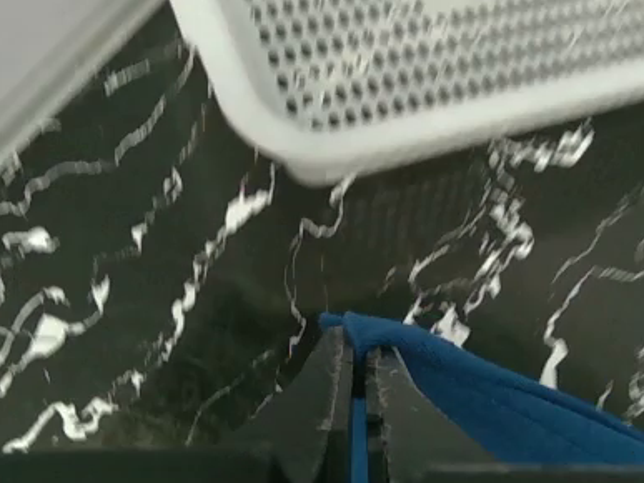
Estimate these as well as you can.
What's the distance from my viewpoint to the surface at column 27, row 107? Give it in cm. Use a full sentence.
Relative to the camera, the surface at column 27, row 107 sits at a depth of 34.9 cm.
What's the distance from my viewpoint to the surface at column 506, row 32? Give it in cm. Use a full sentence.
Relative to the camera, the surface at column 506, row 32 sits at a depth of 39.3 cm.
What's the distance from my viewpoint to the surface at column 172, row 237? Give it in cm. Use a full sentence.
Relative to the camera, the surface at column 172, row 237 sits at a depth of 33.0 cm.
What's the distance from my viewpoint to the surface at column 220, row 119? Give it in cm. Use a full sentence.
Relative to the camera, the surface at column 220, row 119 sits at a depth of 35.8 cm.
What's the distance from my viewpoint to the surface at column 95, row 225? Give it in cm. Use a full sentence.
Relative to the camera, the surface at column 95, row 225 sits at a depth of 32.9 cm.
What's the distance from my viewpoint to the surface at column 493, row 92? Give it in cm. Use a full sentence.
Relative to the camera, the surface at column 493, row 92 sits at a depth of 37.6 cm.
